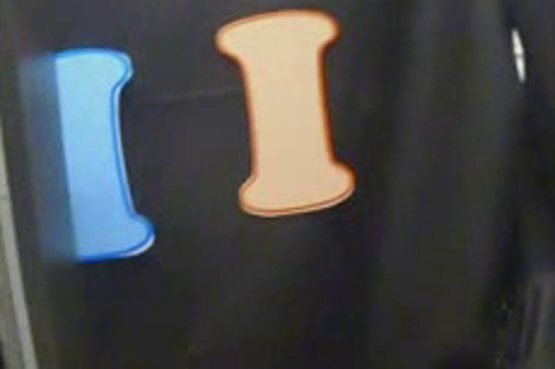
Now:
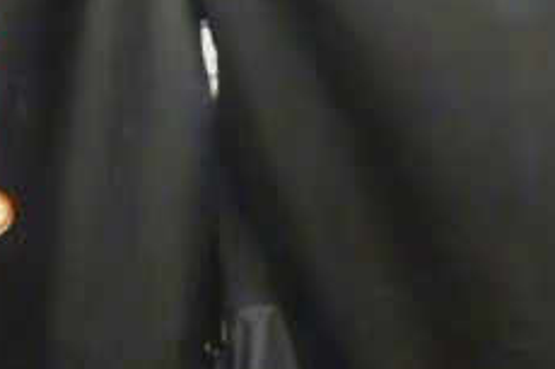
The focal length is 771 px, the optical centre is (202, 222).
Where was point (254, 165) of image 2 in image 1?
[554, 158]
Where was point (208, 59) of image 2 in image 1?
[518, 66]
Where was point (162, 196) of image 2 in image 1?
[477, 177]
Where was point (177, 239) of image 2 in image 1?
[487, 214]
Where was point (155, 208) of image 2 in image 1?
[471, 187]
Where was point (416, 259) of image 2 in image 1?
out of view
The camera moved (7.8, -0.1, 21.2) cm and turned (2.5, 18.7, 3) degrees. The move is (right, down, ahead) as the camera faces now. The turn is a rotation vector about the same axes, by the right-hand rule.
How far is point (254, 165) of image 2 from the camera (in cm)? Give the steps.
Same point in image 1: (554, 158)
Lens distortion: too large to triangulate
Depth ≈ 88.5 cm
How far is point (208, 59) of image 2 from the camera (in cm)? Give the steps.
Same point in image 1: (518, 66)
Lens distortion: too large to triangulate
Depth ≈ 92.2 cm
